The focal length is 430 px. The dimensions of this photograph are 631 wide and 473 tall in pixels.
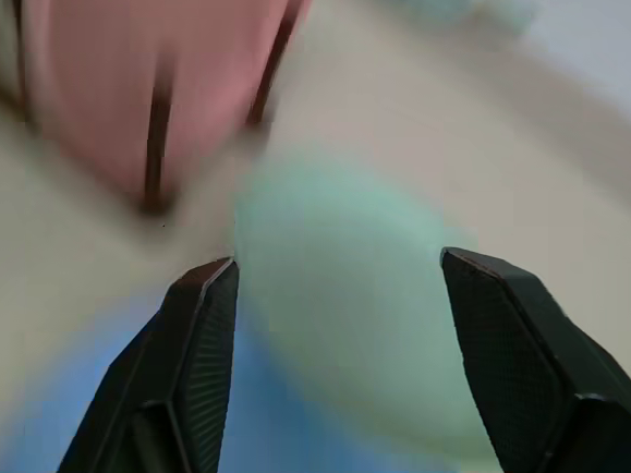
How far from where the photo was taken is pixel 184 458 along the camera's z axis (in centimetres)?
6.2

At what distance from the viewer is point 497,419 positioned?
0.251 ft

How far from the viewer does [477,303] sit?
3.36 inches

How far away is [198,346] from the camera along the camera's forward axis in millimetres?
67

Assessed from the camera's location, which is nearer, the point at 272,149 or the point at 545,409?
the point at 545,409

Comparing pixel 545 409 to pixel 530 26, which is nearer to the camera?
pixel 545 409

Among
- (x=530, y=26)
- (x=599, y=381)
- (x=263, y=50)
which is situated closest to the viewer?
(x=599, y=381)

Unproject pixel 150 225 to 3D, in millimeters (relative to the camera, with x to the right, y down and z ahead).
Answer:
(-90, -6, 232)

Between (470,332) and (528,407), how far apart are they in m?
0.024

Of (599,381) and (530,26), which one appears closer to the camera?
(599,381)

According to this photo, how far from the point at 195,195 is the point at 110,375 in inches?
7.73

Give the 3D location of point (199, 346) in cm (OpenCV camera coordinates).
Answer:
(-1.8, 1.7, 6.8)

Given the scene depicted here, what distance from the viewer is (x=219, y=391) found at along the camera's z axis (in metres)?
0.078

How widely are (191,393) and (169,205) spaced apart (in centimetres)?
19.0

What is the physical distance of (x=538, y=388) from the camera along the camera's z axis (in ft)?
0.213

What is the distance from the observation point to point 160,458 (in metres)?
0.060

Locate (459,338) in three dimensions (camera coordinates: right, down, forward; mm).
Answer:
(32, 23, 96)

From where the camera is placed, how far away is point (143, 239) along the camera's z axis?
22.8 cm

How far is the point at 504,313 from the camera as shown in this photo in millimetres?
74

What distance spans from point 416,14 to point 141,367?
0.571 metres

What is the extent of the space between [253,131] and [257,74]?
0.049m

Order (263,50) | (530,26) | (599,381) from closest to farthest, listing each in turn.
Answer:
(599,381)
(263,50)
(530,26)
